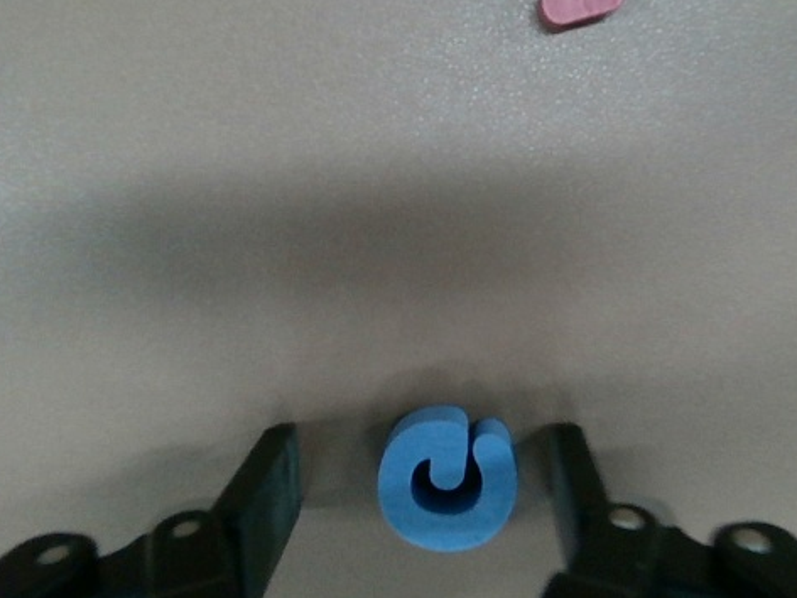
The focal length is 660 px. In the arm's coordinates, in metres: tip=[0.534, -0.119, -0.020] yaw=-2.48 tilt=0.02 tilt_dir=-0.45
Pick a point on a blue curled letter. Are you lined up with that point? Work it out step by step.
Blue curled letter: at (448, 475)
Where the gripper would land: (425, 453)
Offset right in the image ≈ 0.006 m
Offset up in the image ≈ 0.006 m (measured in the arm's xy plane; from this camera angle, the point appears below the landing spot)
Image right, in the arm's axes = (cos(yaw), sin(yaw)) = (cos(-2.48), sin(-2.48)) = (-0.789, -0.614)
Image up, in the arm's axes = (-sin(yaw), cos(yaw)) = (0.614, -0.789)
Move = offset right × image right + offset up × image up = 0.006 × (-0.789, -0.614) + 0.006 × (0.614, -0.789) = (-0.001, -0.008) m
Target = tip + move = (0.534, -0.119) + (-0.001, -0.008) = (0.533, -0.127) m
Distance to move = √((-0.001)² + (-0.008)²) = 0.008 m
Lined up (within 0.02 m)? 0.008 < 0.02, so yes
